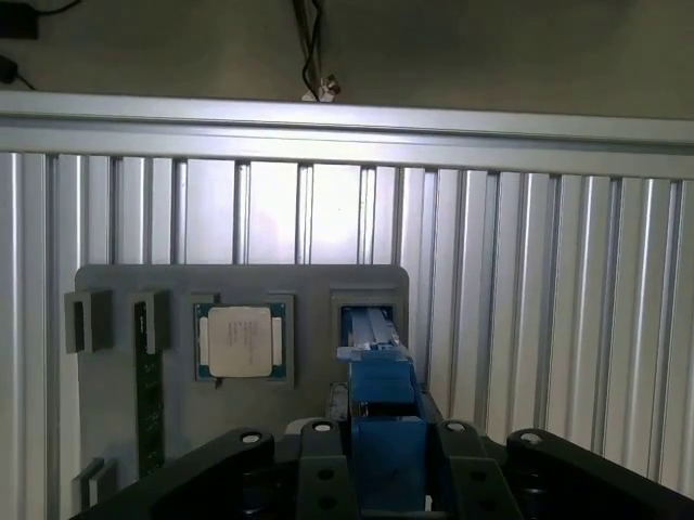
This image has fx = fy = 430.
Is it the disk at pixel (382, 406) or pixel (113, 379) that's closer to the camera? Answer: the disk at pixel (382, 406)
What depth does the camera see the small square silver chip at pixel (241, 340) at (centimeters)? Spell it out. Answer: twenty-five centimetres
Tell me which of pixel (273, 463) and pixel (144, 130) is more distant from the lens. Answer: pixel (144, 130)
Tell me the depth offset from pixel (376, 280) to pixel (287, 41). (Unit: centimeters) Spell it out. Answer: eighty centimetres
